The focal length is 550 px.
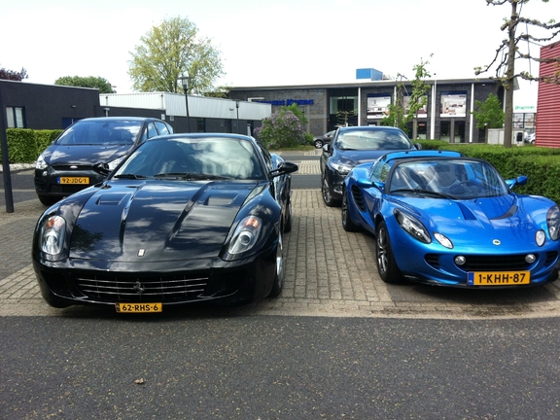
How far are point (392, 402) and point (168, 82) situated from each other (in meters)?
61.8

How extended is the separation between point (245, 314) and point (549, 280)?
107 inches

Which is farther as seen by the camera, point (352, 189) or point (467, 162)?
point (352, 189)

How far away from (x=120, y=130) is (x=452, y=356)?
8.83m

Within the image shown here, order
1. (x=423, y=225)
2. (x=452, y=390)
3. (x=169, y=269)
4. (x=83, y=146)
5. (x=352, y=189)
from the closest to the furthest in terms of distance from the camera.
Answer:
(x=452, y=390)
(x=169, y=269)
(x=423, y=225)
(x=352, y=189)
(x=83, y=146)

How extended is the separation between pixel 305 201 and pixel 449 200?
6201 mm

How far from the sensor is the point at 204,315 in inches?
174

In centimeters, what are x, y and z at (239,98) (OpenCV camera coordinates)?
(-530, -1465, 7228)

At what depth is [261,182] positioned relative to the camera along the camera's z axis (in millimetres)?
5531

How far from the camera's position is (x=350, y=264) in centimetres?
623

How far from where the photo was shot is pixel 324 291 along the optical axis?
5.20 metres

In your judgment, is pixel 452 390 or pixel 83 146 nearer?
pixel 452 390

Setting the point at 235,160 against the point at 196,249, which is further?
the point at 235,160

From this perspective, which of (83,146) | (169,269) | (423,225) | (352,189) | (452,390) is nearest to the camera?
(452,390)

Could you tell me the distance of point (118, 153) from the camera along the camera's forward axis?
10.1 meters

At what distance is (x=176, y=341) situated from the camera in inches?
152

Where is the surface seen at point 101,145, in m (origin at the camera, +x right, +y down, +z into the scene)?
(-3.37, -1.22, 10.41)

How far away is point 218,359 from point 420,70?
31.9 m

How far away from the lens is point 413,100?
1325 inches

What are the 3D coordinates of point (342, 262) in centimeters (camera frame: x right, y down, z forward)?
(73, 60, 636)

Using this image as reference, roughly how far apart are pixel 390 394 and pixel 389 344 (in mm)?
766

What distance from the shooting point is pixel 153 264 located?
4.03 metres

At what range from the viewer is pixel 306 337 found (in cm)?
397
